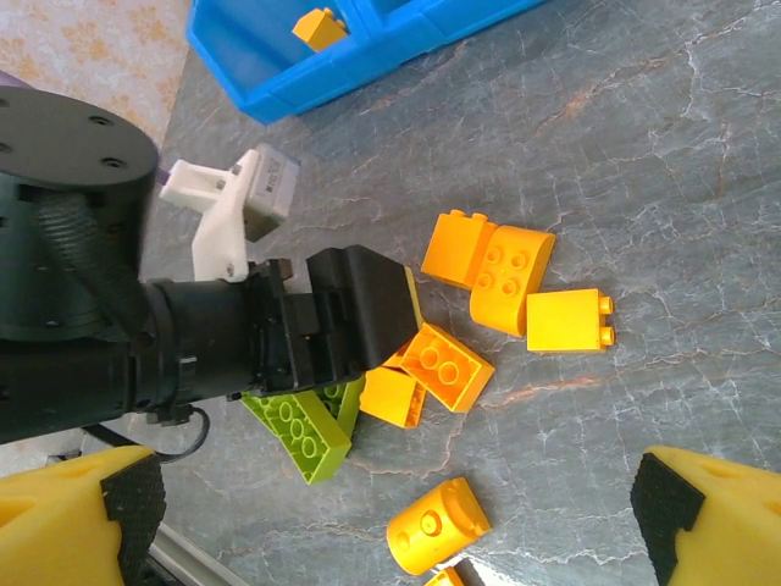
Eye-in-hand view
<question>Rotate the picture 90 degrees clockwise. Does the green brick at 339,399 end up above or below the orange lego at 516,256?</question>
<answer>Above</answer>
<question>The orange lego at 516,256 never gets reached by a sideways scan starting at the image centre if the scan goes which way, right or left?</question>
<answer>Left</answer>
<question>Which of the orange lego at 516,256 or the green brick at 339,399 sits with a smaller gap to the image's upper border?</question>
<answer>The orange lego</answer>
